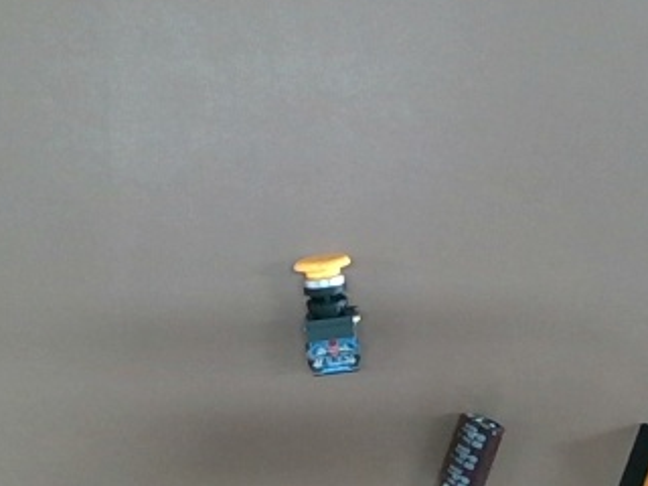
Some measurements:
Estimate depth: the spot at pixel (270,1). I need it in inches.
21.3in.
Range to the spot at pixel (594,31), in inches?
21.9in.
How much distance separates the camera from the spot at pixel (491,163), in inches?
22.0in.
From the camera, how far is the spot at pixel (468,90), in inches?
21.8in.
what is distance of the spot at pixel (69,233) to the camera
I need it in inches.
21.5in.
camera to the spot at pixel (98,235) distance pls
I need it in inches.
21.6in.
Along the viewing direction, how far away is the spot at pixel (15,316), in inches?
21.6in.
